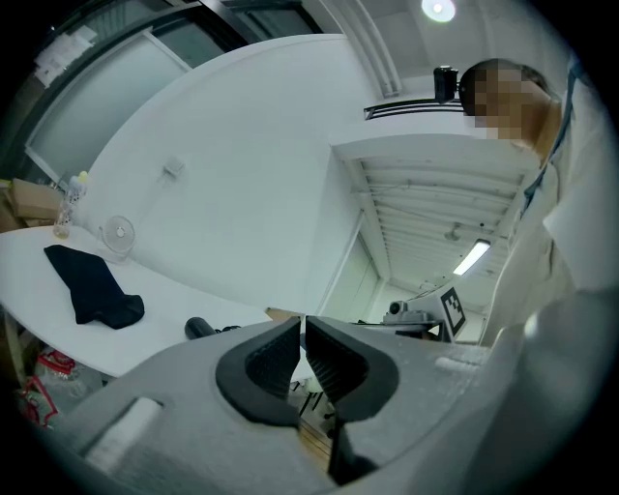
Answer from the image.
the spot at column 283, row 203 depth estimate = 1.11 metres
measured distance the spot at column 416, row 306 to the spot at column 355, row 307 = 3.87 metres
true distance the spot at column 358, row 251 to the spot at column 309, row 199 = 1.97 metres
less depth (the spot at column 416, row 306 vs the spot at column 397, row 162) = the spot at column 416, row 306
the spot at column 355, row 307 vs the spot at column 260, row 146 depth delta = 2.66 metres
